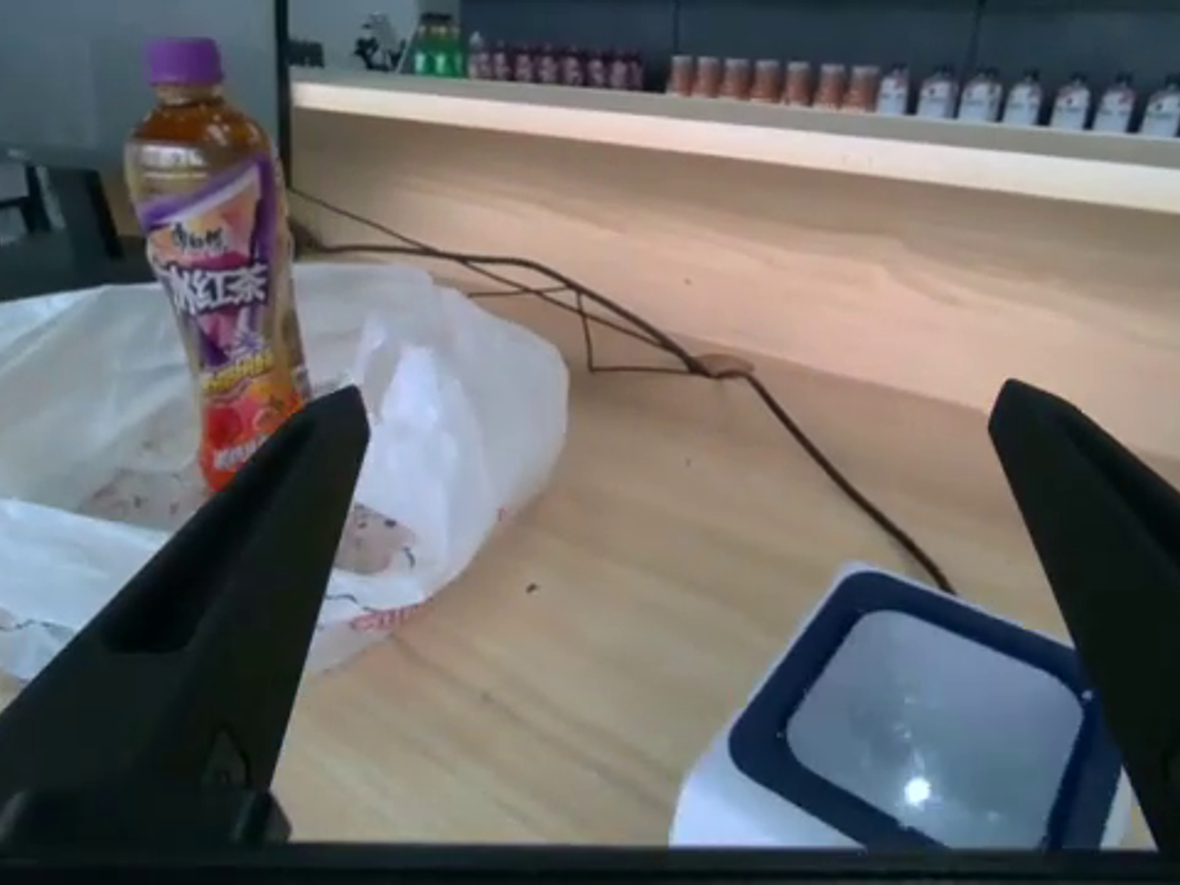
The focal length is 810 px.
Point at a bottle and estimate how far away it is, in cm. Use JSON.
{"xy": [205, 185], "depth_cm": 34.2}
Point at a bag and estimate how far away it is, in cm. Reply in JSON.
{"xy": [20, 433], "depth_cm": 41.9}
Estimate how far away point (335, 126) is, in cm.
74.4
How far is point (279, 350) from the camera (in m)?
0.395
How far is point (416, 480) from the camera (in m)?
0.314
